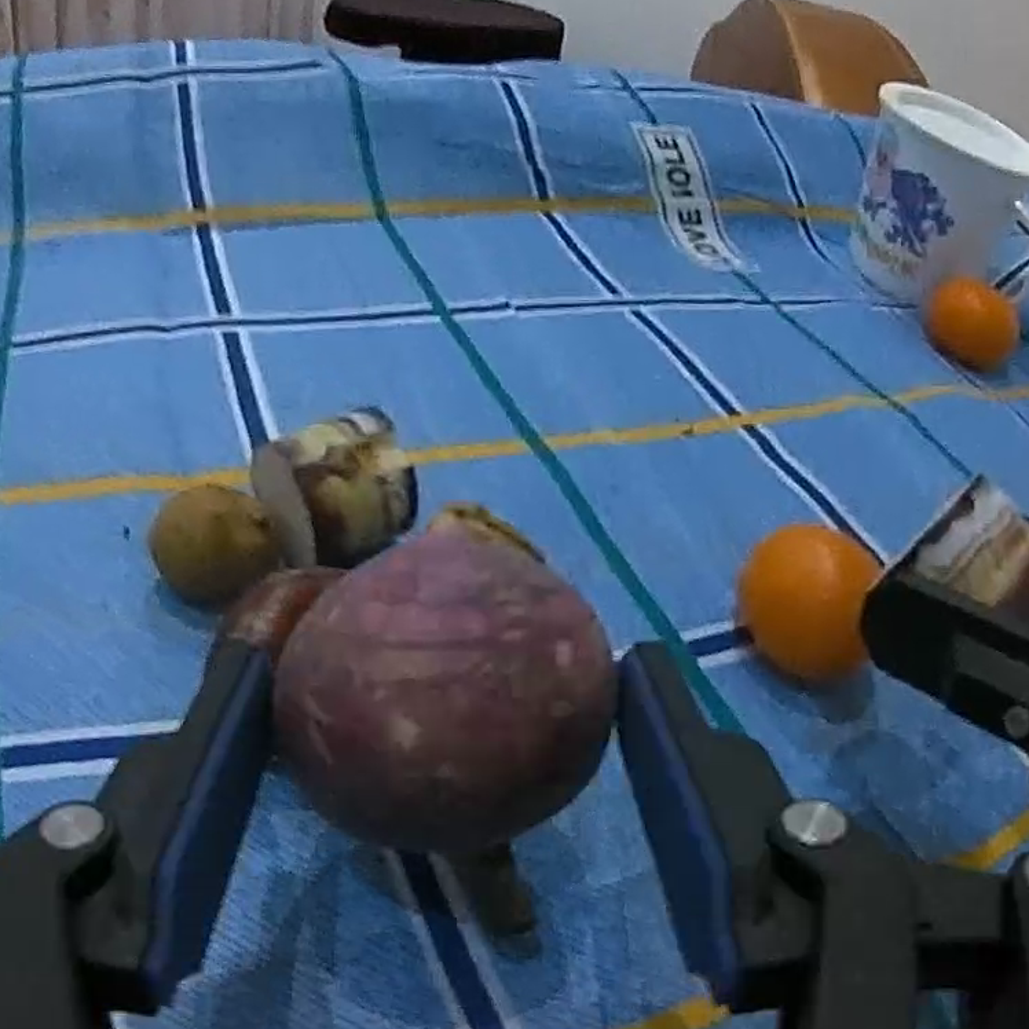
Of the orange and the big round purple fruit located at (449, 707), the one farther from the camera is the orange.
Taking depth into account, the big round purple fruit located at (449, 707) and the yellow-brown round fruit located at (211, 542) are 9 centimeters apart.
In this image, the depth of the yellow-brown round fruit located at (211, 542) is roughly 18 centimeters.
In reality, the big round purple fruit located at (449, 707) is 5 centimeters wide.
